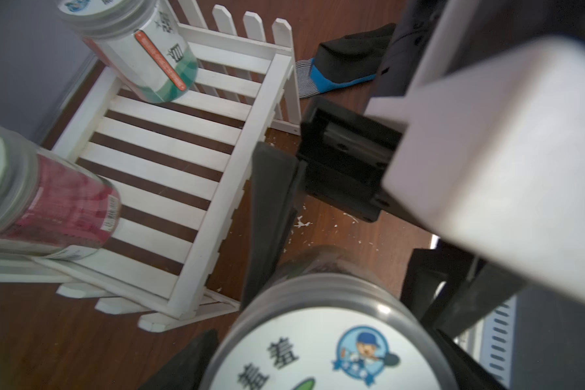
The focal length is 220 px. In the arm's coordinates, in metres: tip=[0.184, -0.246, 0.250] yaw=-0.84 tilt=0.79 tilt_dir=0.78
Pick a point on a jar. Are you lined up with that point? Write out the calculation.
Jar: at (129, 28)
Going straight down, the gripper lands at: (314, 335)
Offset right in the image ~ -0.161 m
Offset up in the image ~ 0.220 m
Image right, in the arm's axes = (cos(yaw), sin(yaw)) = (cos(-0.84), sin(-0.84)) = (0.667, -0.745)
Image up, in the arm's axes = (-sin(yaw), cos(yaw)) = (0.745, 0.667)
Move = offset right * image right + offset up * image up = -0.161 * (0.667, -0.745) + 0.220 * (0.745, 0.667) = (0.057, 0.267) m
Goal = tip + move = (0.184, -0.246) + (0.057, 0.267) = (0.241, 0.021) m
Length of the move = sqrt(0.057**2 + 0.267**2) = 0.273 m
Lined up (within 0.02 m)? 0.273 >= 0.02, so no
